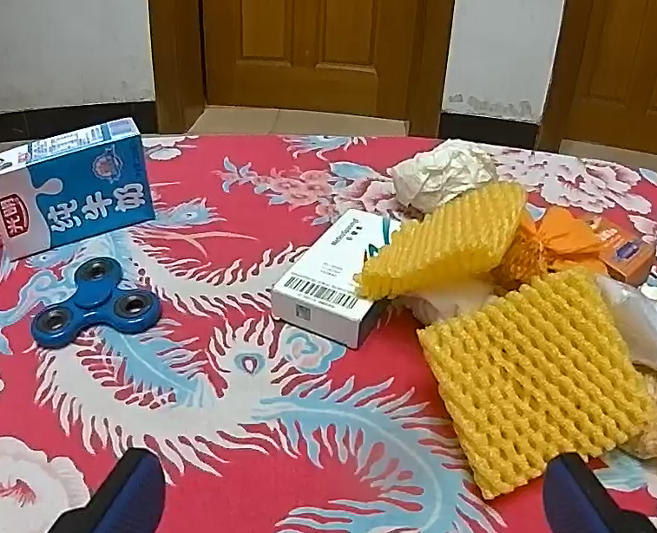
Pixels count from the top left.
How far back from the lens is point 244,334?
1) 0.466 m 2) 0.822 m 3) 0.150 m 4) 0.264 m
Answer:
4
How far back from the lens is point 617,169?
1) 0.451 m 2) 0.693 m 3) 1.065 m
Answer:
1
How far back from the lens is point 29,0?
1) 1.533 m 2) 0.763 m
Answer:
1
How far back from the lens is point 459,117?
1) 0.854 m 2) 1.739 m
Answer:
2
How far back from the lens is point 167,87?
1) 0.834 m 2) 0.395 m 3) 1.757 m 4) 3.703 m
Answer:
3
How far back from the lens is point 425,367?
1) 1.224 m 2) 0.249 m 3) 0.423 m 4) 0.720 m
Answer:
2
